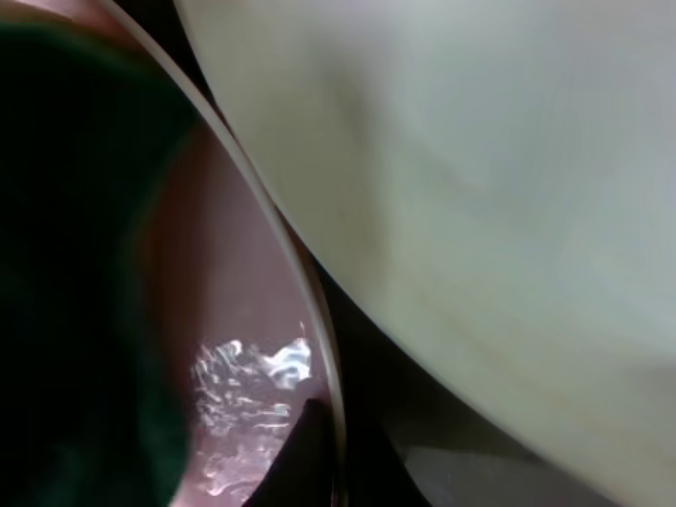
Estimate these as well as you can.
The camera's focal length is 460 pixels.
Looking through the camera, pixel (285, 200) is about 80 millimetres away.
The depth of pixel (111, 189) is 90 millimetres.
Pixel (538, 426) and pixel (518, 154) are 43 millimetres apart.
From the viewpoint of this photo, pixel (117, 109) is 84 millimetres away.
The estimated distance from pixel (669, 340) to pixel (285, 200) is 63 millimetres.
